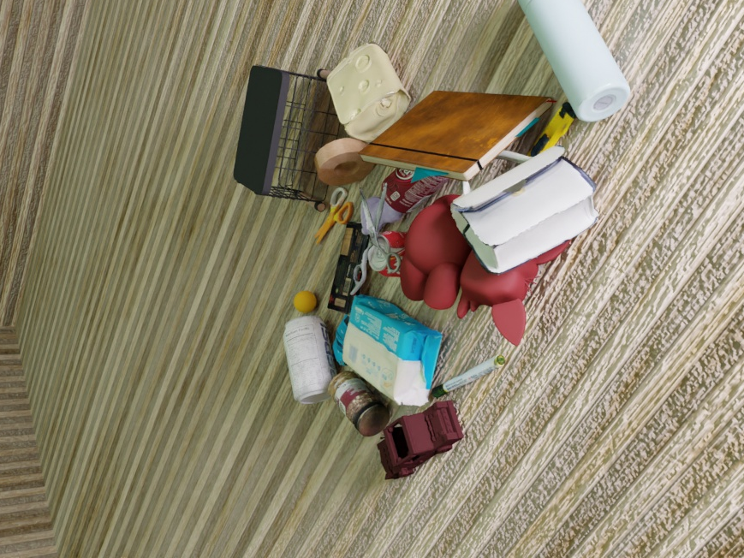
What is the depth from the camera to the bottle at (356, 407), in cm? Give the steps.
Opposite edges: (337, 374), (382, 431)
Physical size parallel to the image plane ~ 11.5 cm
Size in pixels = sqrt((382 - 337)**2 + (431 - 374)**2) = 73 px
Focal length ~ 790 px
Distance = focal length * physical size / size in pixels = 790 * 11.5 / 73 = 124.5 cm
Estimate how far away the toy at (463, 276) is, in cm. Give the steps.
Opposite edges: (406, 233), (529, 287)
Physical size parallel to the image plane ~ 16.9 cm
Size in pixels = sqrt((529 - 406)**2 + (287 - 233)**2) = 134 px
Distance = focal length * physical size / size in pixels = 790 * 16.9 / 134 = 99.6 cm
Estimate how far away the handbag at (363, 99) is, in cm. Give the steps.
Opposite edges: (345, 57), (386, 129)
Physical size parallel to the image plane ~ 13.1 cm
Size in pixels = sqrt((386 - 345)**2 + (129 - 57)**2) = 83 px
Distance = focal length * physical size / size in pixels = 790 * 13.1 / 83 = 124.7 cm
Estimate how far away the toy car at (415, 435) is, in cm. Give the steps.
Opposite edges: (379, 457), (460, 422)
Physical size parallel to the image plane ~ 12.5 cm
Size in pixels = sqrt((460 - 379)**2 + (457 - 422)**2) = 88 px
Distance = focal length * physical size / size in pixels = 790 * 12.5 / 88 = 112.2 cm
